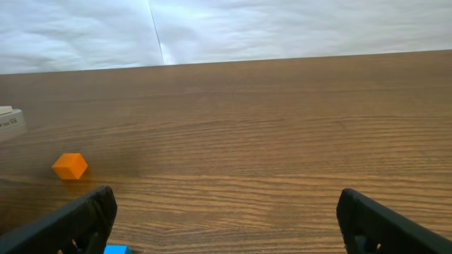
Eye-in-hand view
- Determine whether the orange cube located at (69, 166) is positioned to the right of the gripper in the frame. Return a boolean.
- False
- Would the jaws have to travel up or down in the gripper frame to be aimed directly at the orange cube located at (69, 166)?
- Shift down.
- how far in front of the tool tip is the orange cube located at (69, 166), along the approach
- Something like 17.1 centimeters.
